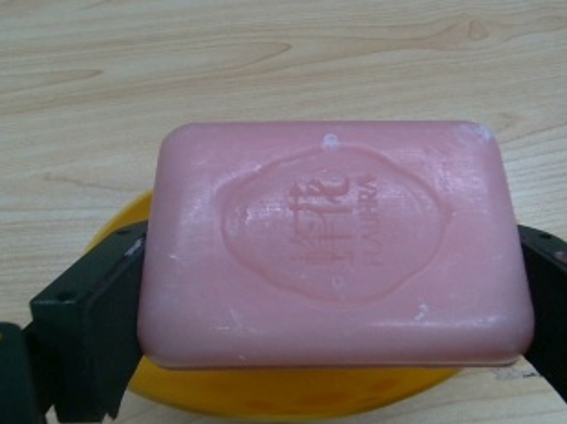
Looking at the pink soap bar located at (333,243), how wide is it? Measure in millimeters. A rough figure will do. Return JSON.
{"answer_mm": 49}
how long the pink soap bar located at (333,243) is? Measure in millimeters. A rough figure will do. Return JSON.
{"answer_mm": 74}
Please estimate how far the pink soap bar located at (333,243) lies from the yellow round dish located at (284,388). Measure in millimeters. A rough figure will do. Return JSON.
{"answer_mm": 47}
